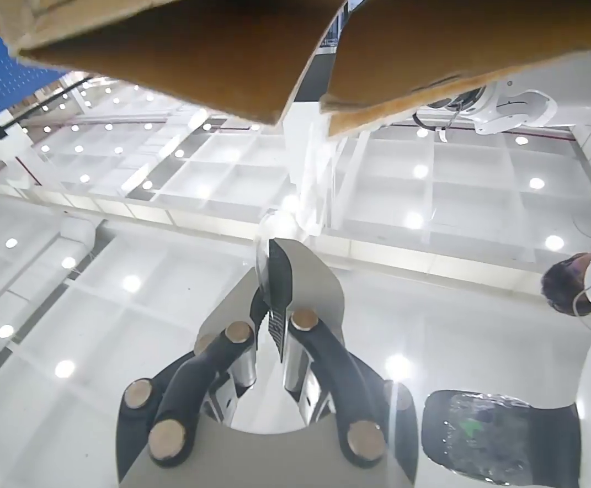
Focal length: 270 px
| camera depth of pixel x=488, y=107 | 37.8 centimeters |
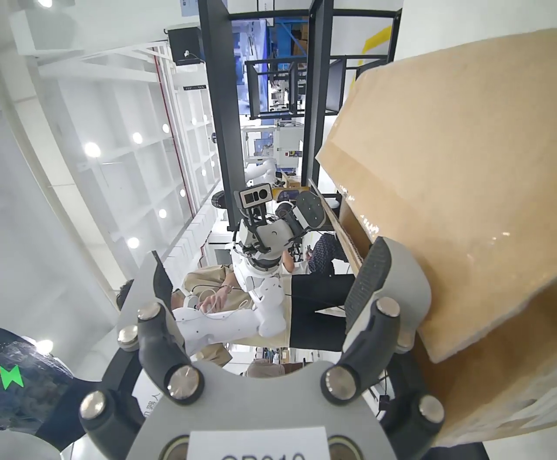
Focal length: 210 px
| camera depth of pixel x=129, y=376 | 6.8 centimeters |
